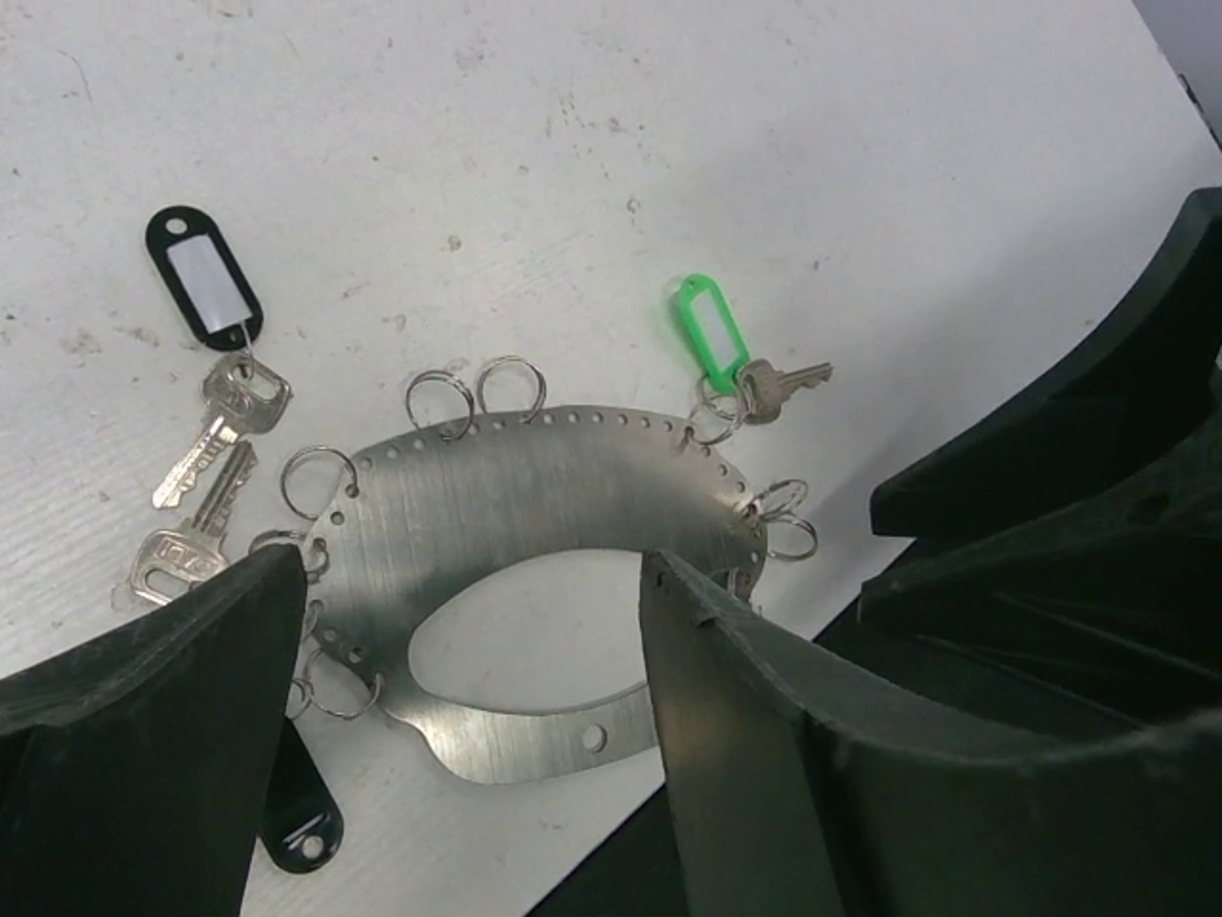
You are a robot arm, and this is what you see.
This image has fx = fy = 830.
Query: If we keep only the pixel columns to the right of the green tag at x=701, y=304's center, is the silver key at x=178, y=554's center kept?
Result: No.
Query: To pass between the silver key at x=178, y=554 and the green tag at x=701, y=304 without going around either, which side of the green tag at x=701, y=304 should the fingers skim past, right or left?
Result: Left.
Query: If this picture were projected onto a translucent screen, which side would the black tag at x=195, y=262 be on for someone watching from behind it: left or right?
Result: Right.
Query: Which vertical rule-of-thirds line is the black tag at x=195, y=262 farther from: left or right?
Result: Right.
